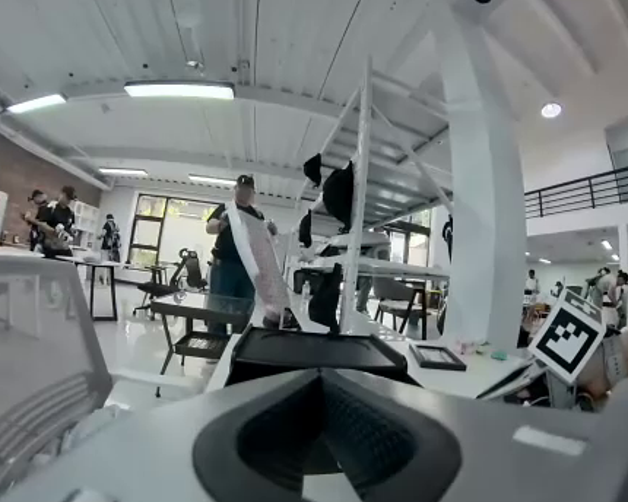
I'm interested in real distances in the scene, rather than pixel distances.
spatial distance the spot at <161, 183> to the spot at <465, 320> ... 5.68 meters
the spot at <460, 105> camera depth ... 0.84 meters
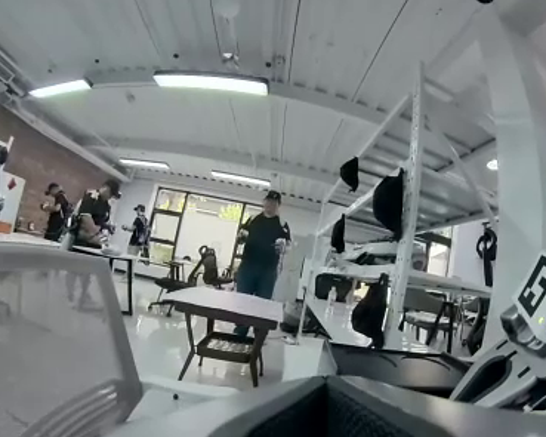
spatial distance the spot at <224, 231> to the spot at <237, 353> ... 3.55 meters
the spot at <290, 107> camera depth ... 2.91 meters
